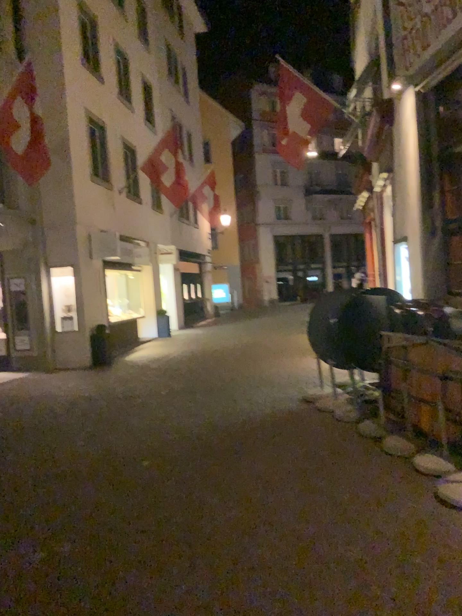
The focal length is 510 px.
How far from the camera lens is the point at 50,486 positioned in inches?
164

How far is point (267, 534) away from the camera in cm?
296

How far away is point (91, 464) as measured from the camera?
4.56 metres

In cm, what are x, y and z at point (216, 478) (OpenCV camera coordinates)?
(-10, 133, 385)

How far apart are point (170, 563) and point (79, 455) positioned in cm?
234

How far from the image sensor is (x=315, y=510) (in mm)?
3170

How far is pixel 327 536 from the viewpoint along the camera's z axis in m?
2.85

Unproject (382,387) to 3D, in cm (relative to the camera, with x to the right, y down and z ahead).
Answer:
(141, 80, 475)

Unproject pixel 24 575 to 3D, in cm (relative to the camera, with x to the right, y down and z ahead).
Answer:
(-116, 155, 290)

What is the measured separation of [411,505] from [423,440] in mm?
885

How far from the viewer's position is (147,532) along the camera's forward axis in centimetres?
318

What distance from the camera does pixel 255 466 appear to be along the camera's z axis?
4.00m

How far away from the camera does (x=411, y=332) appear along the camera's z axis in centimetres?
449

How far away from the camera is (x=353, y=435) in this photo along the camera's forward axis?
4.38 metres
